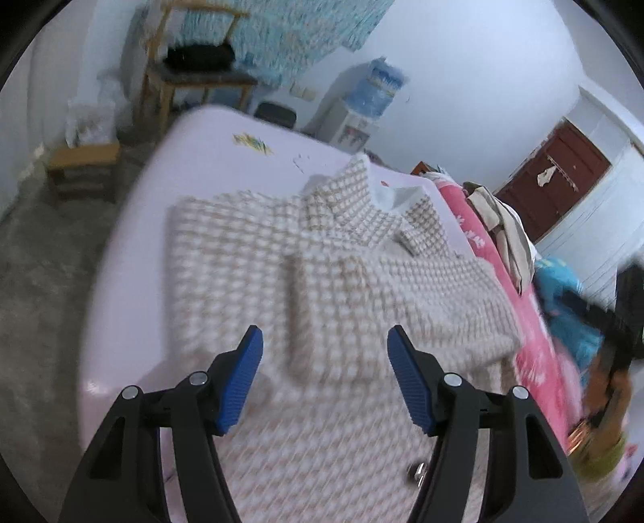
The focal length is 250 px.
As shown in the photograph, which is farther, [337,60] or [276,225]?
[337,60]

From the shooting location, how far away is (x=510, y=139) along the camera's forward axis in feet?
5.533

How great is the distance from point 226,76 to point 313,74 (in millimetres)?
800

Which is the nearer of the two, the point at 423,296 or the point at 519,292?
the point at 423,296

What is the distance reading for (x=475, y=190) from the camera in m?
0.592

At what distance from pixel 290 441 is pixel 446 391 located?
11.5 cm

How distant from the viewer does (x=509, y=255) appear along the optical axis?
0.508m

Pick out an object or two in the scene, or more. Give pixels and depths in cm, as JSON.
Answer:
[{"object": "checked coat", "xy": [322, 257], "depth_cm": 21.5}]

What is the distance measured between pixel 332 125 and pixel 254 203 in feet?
4.771

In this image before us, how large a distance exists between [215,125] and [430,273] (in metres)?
0.381

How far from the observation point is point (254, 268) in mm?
187

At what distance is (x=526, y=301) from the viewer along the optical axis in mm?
536

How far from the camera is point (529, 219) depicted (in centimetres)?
200.2

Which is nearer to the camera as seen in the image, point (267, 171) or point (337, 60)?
point (267, 171)

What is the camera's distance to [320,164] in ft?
1.302

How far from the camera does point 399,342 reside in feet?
0.323

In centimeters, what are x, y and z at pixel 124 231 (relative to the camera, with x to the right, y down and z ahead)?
(-17.8, -3.5, 17.0)

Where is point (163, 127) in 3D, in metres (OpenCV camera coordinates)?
(-0.586, -0.528, 0.665)
